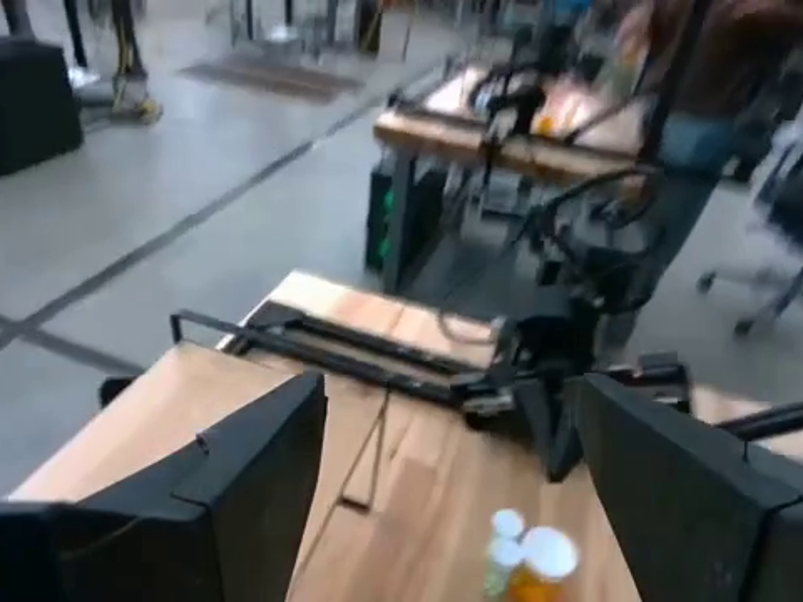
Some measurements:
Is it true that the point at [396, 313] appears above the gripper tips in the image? Yes.
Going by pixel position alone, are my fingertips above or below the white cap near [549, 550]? Above.
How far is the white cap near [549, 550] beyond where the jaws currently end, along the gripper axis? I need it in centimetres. Approximately 25.6 centimetres.
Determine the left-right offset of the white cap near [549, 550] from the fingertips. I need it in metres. 0.103 metres to the right.
